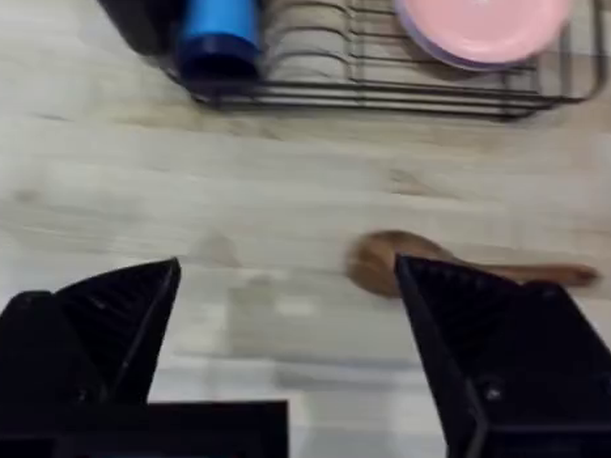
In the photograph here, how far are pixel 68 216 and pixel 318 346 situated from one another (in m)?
0.28

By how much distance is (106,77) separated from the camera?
1.601 feet

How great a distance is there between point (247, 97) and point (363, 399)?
32.6 cm

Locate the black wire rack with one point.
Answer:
(380, 73)

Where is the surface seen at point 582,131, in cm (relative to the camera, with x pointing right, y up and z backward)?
(29.9, 10.6, -53.3)

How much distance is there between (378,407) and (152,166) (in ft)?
1.07

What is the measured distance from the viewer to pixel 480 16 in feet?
1.64

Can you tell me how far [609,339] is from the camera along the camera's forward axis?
1.675 feet

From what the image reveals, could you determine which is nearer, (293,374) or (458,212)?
(293,374)

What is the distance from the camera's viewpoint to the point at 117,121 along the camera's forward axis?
48.2 cm

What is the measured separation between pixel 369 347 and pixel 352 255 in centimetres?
9.2

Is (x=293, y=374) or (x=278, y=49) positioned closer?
(x=293, y=374)

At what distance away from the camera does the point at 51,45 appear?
48.7 cm

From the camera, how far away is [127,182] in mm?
474

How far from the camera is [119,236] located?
466mm

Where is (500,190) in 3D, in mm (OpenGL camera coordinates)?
(204, 41, -515)

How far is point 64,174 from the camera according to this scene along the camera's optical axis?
46.9cm
